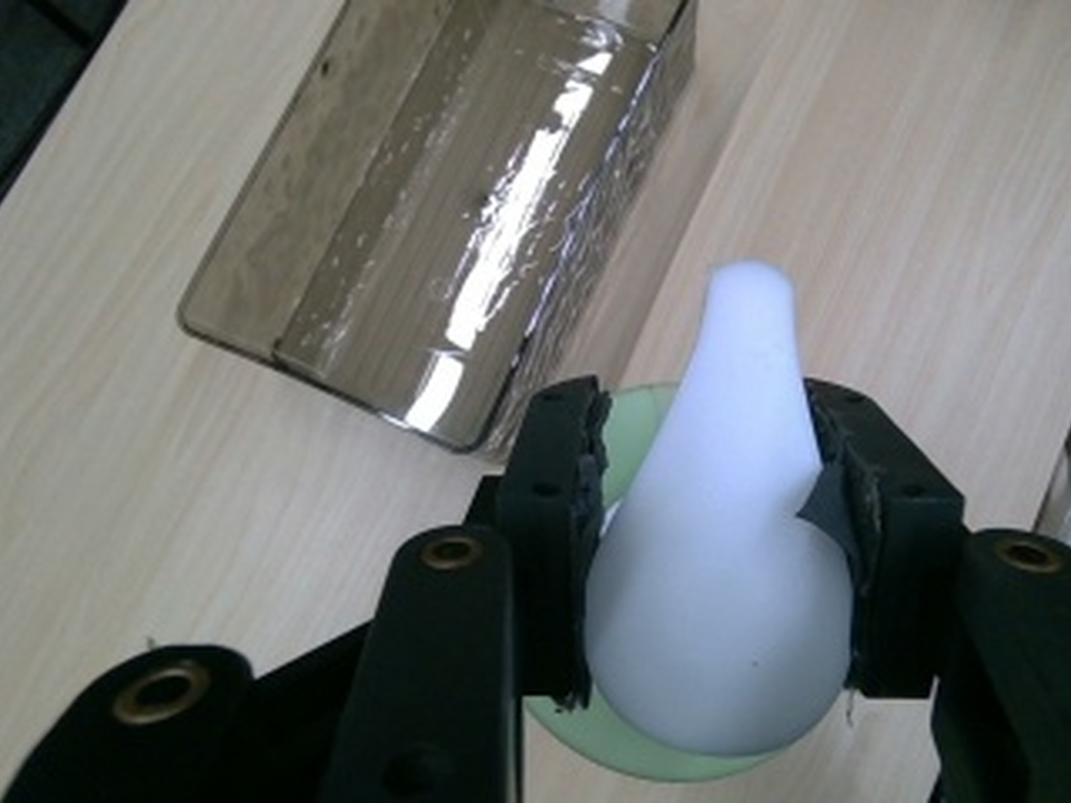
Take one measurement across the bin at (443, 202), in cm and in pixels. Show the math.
Physical size ≈ 16.0 cm
Opposite edges: (295, 95), (595, 244)
Size in pixels = √((595 − 295)² + (244 − 95)²) = 335 px
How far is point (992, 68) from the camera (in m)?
0.404
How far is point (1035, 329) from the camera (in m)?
0.378
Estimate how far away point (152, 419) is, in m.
0.399
